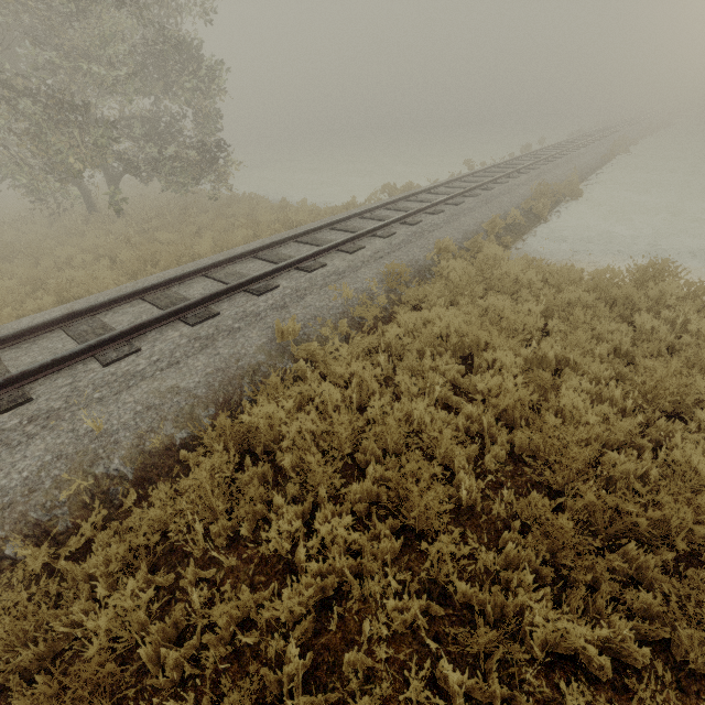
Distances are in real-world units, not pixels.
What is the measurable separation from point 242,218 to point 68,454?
35.4ft

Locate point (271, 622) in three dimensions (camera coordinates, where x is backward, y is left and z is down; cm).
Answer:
(-297, 68, 228)

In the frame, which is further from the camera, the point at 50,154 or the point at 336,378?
the point at 50,154

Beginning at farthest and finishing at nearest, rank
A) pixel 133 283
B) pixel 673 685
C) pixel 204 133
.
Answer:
pixel 204 133
pixel 133 283
pixel 673 685

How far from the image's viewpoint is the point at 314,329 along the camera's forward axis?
6.07 m

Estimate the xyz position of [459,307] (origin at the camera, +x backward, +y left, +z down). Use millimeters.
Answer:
(-6637, -2022, -840)

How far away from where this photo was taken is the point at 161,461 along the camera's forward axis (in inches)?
164

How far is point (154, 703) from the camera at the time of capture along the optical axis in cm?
259

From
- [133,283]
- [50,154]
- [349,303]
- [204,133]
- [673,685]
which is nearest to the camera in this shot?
[673,685]

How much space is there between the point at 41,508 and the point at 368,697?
3551 millimetres

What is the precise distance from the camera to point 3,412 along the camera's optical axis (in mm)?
4375

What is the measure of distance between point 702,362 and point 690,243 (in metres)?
7.92

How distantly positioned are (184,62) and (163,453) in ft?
47.4

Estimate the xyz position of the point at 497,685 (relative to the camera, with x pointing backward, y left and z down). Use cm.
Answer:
(-232, -95, 219)

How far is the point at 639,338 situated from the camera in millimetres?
5746

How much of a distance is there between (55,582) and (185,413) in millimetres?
1966

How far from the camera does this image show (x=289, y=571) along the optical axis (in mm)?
3305

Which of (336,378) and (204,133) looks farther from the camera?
(204,133)

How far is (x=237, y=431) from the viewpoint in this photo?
4324 millimetres

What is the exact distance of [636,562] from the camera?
116 inches

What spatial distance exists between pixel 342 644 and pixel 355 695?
32cm

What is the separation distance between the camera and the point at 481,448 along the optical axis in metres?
4.33
